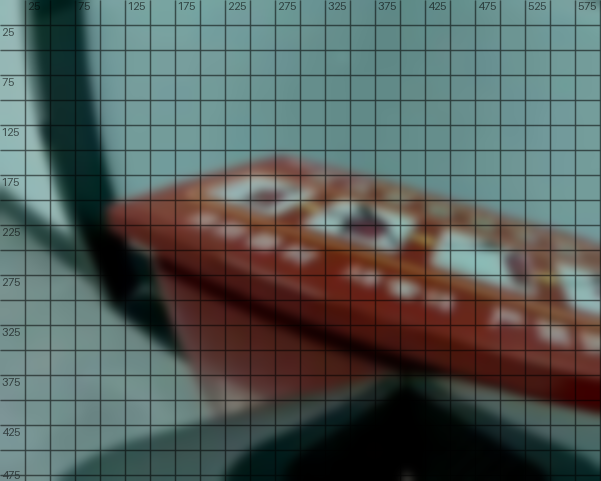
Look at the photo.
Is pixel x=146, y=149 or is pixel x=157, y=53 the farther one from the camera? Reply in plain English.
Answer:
Pixel x=146, y=149 is farther.
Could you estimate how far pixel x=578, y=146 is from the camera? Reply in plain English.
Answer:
I'd estimate 0.264 metres.
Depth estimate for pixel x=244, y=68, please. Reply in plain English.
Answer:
Pixel x=244, y=68 sits about 0.455 metres away.
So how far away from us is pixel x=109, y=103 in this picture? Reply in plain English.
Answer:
Maybe 0.681 metres.
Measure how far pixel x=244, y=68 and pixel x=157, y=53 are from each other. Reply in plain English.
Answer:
0.207 metres or so.
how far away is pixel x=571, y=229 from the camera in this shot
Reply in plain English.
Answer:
Looks like 0.307 metres.
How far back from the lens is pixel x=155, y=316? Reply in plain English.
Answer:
Its depth is about 0.949 metres.
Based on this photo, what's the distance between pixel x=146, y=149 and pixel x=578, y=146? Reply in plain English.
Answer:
Best guess: 0.749 metres.
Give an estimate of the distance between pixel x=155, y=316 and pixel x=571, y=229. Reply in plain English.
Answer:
My estimate is 1.005 metres.
